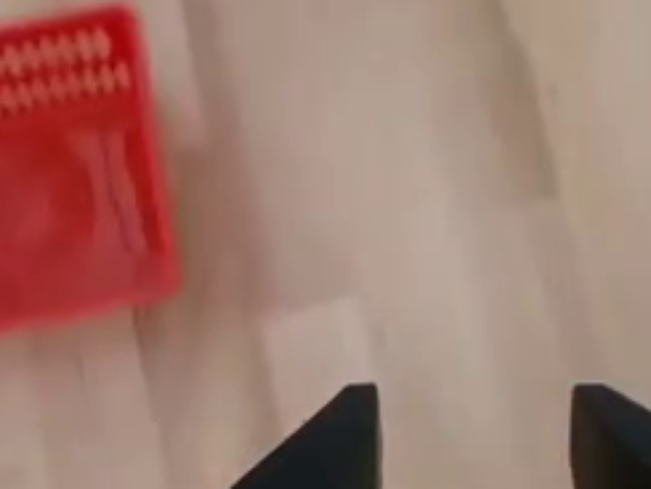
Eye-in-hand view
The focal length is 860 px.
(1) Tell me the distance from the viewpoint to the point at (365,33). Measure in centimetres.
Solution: 37.9 centimetres
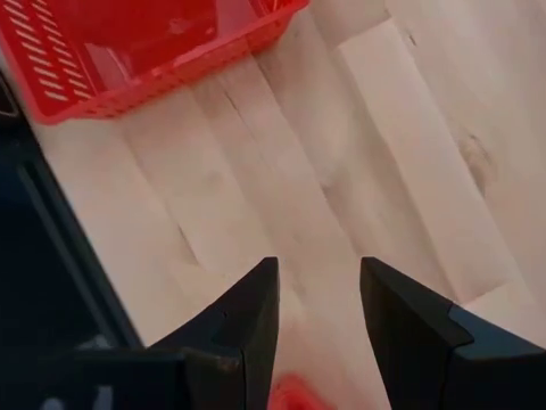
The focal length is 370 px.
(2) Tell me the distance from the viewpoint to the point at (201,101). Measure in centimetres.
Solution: 23.9 centimetres
